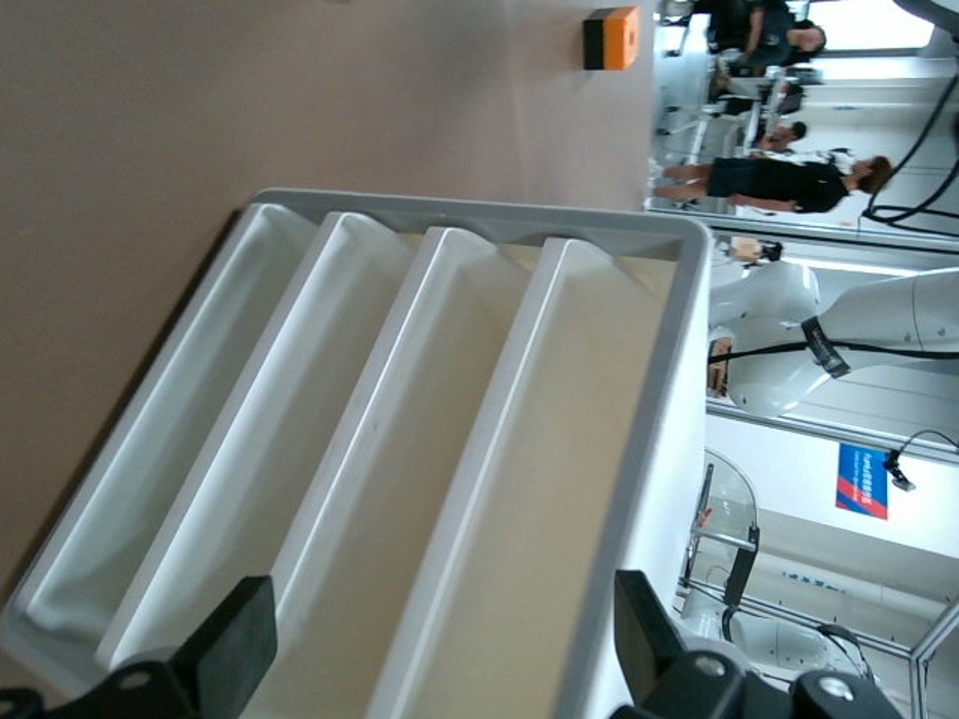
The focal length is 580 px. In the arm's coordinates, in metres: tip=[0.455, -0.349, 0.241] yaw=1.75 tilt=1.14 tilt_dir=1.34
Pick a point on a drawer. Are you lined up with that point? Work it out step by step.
Drawer: at (577, 480)
Going straight down, the gripper lands: left of the image
Offset right in the image ≈ 0.101 m
Offset up in the image ≈ -0.031 m
Image right, in the arm's axes = (cos(yaw), sin(yaw)) = (cos(1.75), sin(1.75)) = (-0.178, 0.984)
Image up, in the arm's axes = (-sin(yaw), cos(yaw)) = (-0.984, -0.178)
Move = offset right · image right + offset up · image up = 0.101 · (-0.178, 0.984) + (-0.031) · (-0.984, -0.178) = (0.013, 0.105) m
New position = tip + move = (0.455, -0.349) + (0.013, 0.105) = (0.468, -0.244) m
Distance to move = √(0.013² + 0.105²) = 0.106 m
Lined up (within 0.02 m)? 0.106 ≥ 0.02, so no
